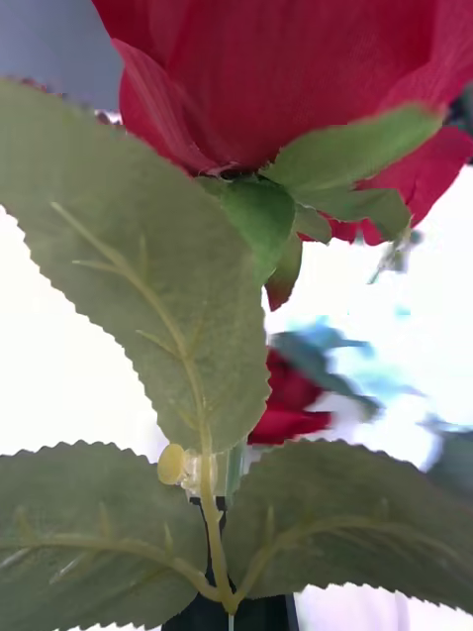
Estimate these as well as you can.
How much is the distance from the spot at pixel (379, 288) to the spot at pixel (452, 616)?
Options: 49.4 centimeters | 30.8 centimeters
30.8 centimeters
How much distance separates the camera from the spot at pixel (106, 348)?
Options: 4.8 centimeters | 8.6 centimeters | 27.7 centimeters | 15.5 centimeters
27.7 centimeters
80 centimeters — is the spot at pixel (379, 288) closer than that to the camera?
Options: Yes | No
Yes
